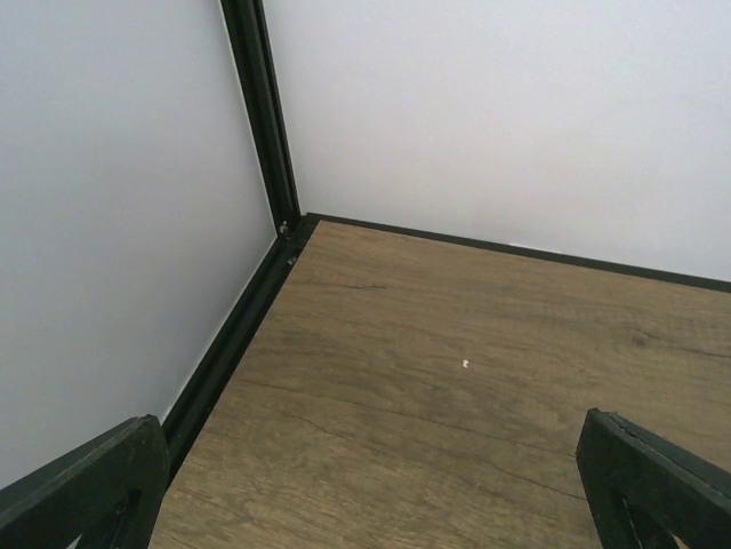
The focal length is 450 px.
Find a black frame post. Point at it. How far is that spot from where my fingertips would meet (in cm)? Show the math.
Where the fingertips would meet: at (372, 441), depth ≈ 9.5 cm
Black frame post: at (265, 140), depth ≈ 52.8 cm
Forward = object depth - fingertip depth = 52.8 - 9.5 = 43.3 cm
Right of the fingertips ≈ -12.4 cm
Down from the fingertips ≈ -19.8 cm
Straight-line distance = √(forward² + right² + down²) = √(43.3² + (-12.4)² + (-19.8)²) = 49.2 cm
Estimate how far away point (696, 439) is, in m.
0.375
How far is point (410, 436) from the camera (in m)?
0.386
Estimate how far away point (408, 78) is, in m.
0.451
